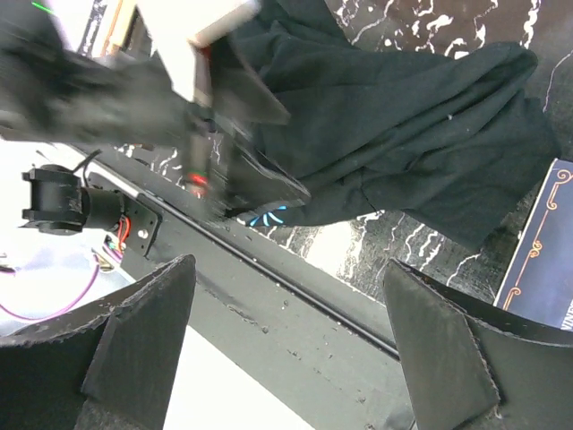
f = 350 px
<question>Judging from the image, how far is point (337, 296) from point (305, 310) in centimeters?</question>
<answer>4.0</answer>
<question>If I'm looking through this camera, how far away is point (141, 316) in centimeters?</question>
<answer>9.7</answer>
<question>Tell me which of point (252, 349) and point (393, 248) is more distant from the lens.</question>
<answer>point (252, 349)</answer>
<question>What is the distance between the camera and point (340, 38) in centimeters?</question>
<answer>37.5</answer>
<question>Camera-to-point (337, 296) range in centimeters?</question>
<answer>39.0</answer>
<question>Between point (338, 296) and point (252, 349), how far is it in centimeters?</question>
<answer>12.9</answer>
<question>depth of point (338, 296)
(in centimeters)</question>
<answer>38.9</answer>
